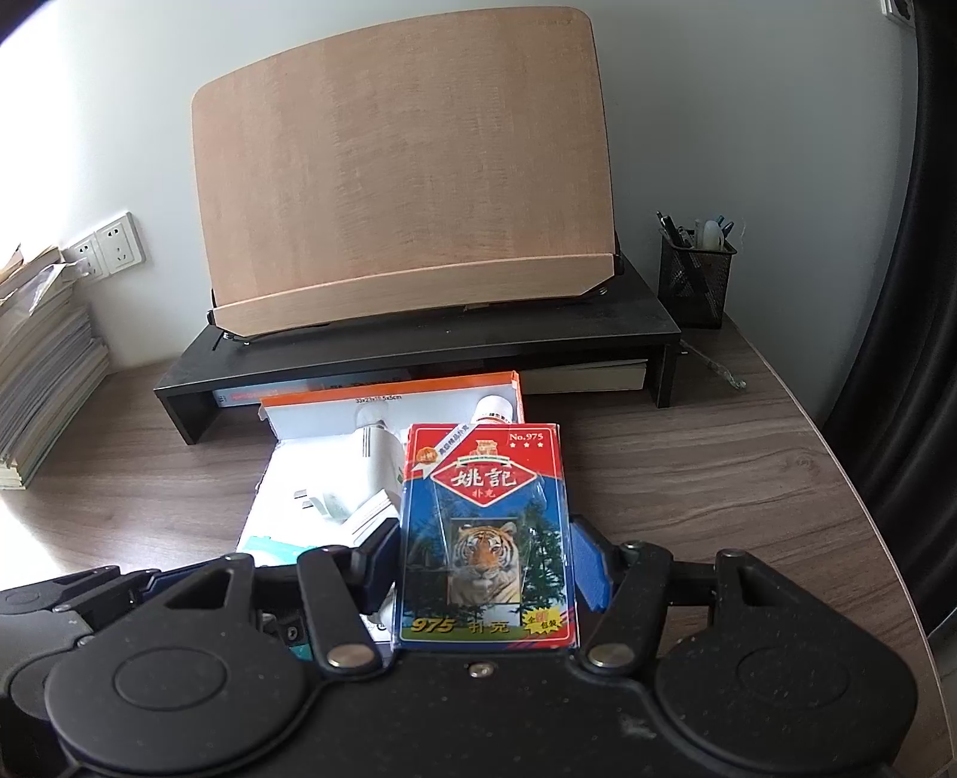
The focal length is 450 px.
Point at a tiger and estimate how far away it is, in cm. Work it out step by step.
Position in the image: (483, 576)
Edges: (451, 566), (519, 561)
Span in the image = √((519 − 451)² + (566 − 561)²) = 68 px
Real span ≈ 2.0 cm
Distance = focal length × real span / span in the image = 450 × 2.0 / 68 = 13.2 cm
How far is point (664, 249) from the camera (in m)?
0.451
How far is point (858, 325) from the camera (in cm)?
52.6
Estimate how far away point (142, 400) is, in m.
0.498
